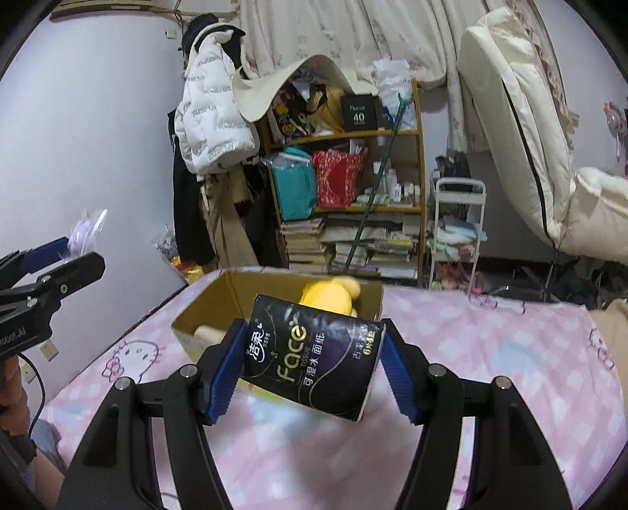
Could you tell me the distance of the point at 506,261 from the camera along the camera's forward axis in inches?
42.03

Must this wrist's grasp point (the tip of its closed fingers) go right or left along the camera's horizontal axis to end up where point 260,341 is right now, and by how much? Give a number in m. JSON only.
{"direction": "left", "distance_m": 0.026}

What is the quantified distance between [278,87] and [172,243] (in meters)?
0.894

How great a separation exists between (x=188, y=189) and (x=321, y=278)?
971 millimetres

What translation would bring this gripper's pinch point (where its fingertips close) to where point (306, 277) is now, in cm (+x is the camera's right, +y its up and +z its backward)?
(-1.0, 1.3, -20.4)

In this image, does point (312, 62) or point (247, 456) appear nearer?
point (247, 456)

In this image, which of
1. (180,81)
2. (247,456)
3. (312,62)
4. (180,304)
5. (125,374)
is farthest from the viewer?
(180,81)

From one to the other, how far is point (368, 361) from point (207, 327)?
10.89 inches

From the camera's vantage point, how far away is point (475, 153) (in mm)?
885

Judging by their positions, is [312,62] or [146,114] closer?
[312,62]

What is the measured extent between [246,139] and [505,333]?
3.062ft

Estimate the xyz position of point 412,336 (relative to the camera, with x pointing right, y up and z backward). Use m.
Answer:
(0.158, -0.120, -0.348)

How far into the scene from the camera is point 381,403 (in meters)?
0.259

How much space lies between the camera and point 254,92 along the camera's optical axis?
84.4 cm

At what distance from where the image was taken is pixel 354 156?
938mm

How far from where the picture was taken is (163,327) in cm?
44.5

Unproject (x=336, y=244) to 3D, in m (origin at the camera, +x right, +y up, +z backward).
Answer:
(0.113, 0.075, -1.153)

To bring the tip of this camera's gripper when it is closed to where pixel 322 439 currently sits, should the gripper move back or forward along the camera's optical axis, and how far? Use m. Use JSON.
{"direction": "forward", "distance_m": 0.098}

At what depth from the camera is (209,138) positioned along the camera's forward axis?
0.731m

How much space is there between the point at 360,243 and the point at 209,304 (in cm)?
88.5

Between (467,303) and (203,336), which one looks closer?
(203,336)

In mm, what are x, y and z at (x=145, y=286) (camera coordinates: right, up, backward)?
(-914, -139, -1090)

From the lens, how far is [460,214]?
3.098 feet

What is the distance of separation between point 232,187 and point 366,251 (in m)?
0.723

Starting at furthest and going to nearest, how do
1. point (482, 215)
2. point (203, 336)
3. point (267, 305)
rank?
point (482, 215), point (203, 336), point (267, 305)

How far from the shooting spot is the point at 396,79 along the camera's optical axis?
0.725 metres

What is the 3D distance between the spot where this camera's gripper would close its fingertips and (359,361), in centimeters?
4.1
